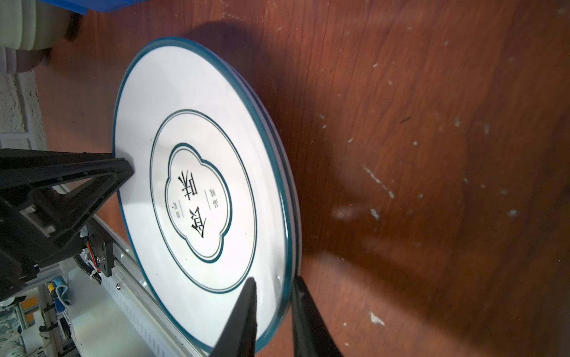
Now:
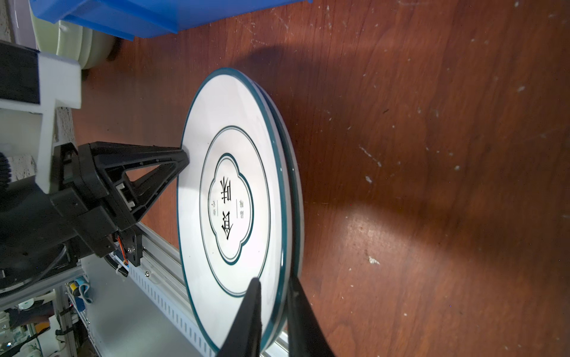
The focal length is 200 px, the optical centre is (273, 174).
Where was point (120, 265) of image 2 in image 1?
[94, 271]
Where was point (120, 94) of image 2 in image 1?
[82, 81]
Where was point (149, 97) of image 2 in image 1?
[111, 86]
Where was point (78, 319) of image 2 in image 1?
[62, 316]
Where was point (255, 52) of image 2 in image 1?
[228, 30]
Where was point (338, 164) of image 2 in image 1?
[333, 188]
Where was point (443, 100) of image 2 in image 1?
[498, 108]
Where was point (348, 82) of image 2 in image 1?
[350, 75]
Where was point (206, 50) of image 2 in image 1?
[170, 27]
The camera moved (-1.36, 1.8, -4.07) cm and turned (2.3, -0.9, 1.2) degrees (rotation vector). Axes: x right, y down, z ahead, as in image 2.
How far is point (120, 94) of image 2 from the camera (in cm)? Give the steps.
In image 1: (82, 81)
Lens distortion: small
Without the rotation = (82, 81) rotated by (-2.3, 0.9, -1.2) degrees = (89, 96)
Parallax in x = 89 - 120 = -31 px
Pixels from centre = 89 - 273 = -184 px
Depth = (focal length * move right - pixels from centre * move ahead) / parallax = (200 * (-1.36) - (-184) * (-4.07)) / (-31) = (-272 - 748.88) / (-31) = -1020.88 / (-31) = 32.9 cm
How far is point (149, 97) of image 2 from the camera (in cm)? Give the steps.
In image 1: (111, 86)
Lens distortion: small
Without the rotation = (111, 86) rotated by (-2.3, 0.9, -1.2) degrees = (117, 100)
Parallax in x = 117 - 149 = -32 px
Pixels from centre = 117 - 273 = -156 px
Depth = (focal length * move right - pixels from centre * move ahead) / parallax = (200 * (-1.36) - (-156) * (-4.07)) / (-32) = (-272 - 634.92) / (-32) = -906.92 / (-32) = 28.3 cm
